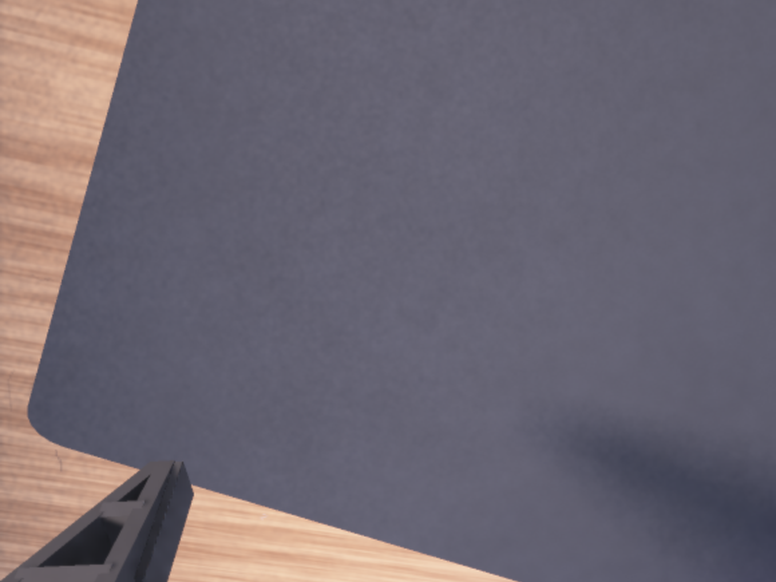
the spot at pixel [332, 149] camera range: 14.7cm
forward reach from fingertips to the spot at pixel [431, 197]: 5.2cm
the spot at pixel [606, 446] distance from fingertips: 8.2cm
